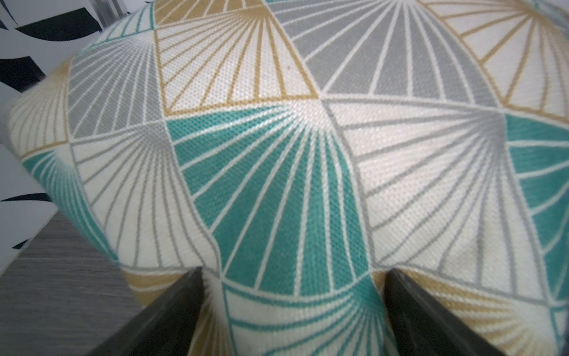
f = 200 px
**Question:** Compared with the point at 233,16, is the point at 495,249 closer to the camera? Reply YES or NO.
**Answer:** YES

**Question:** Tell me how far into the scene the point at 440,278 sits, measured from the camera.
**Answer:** Depth: 89 mm.

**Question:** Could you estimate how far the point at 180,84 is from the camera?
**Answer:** Somewhere near 102 mm.

